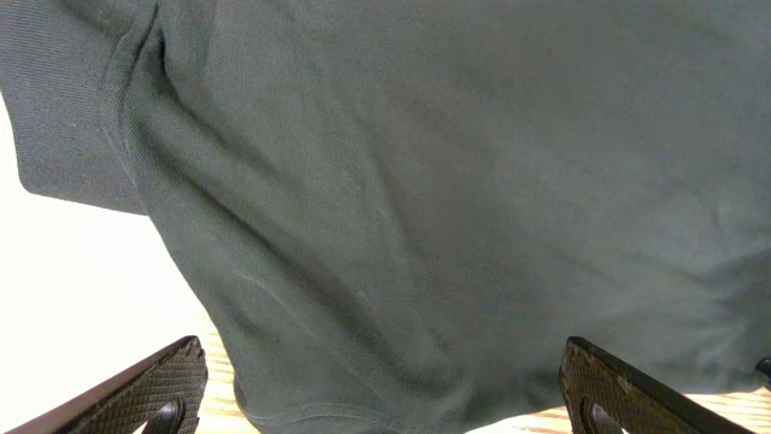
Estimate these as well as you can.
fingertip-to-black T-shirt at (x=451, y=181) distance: 16.1 cm
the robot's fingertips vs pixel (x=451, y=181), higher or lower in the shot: lower
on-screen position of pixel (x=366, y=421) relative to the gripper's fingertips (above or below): below
